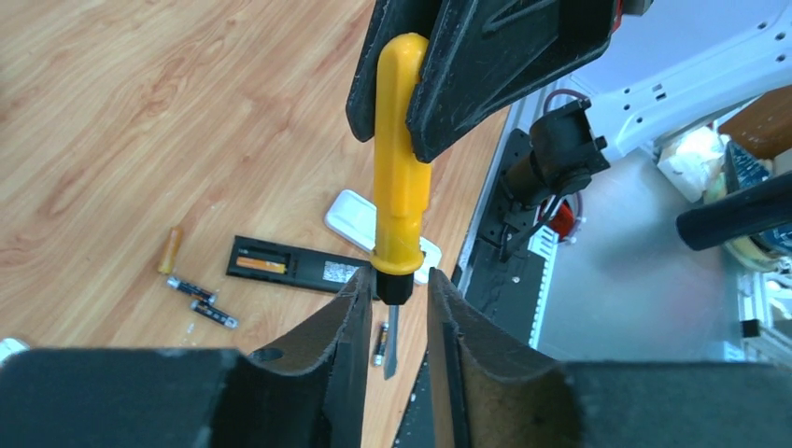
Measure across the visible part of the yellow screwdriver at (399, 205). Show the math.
Physical size: about 1.6 cm
Endpoints: (376, 205), (427, 206)
Size in the image = sqrt((427 - 376)^2 + (206 - 205)^2) = 51 px
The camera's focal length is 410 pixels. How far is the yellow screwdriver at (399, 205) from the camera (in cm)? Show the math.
Depth = focal length * physical size / size in the image = 410 * 1.6 / 51 = 12.9 cm
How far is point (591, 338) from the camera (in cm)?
51.8
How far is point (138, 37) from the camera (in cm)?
42.1
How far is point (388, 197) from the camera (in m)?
0.121
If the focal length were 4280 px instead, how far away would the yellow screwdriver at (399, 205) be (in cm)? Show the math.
Depth = focal length * physical size / size in the image = 4280 * 1.6 / 51 = 134.3 cm
